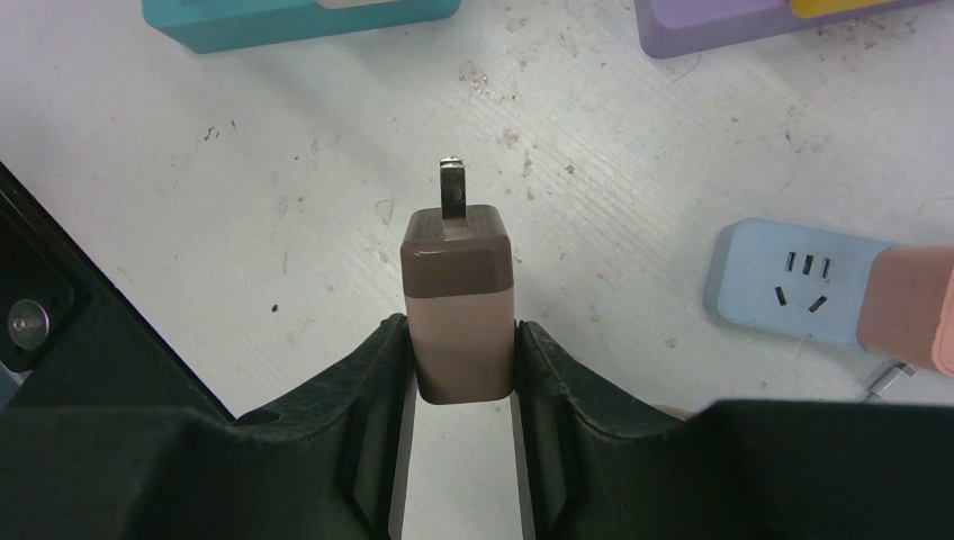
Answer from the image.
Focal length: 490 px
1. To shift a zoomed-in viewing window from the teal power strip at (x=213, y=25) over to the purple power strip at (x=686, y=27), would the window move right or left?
right
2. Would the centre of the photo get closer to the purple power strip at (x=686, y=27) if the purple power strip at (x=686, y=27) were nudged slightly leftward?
yes
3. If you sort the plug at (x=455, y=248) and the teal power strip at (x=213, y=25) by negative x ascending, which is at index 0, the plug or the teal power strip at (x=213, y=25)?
the plug
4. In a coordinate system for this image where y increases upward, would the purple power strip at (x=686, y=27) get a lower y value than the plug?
no
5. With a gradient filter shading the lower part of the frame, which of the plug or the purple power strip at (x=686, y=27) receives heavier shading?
the plug
